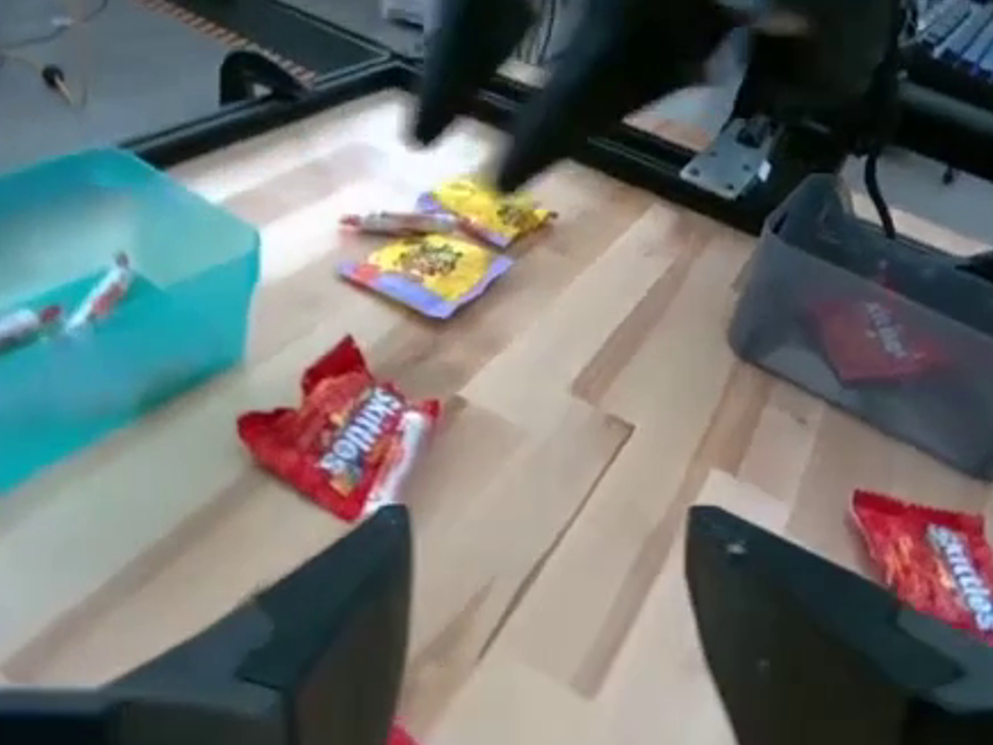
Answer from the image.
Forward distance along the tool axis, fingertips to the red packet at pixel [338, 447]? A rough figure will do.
0.21 metres
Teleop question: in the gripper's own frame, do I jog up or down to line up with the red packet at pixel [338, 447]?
down
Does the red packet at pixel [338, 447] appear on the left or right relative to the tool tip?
left
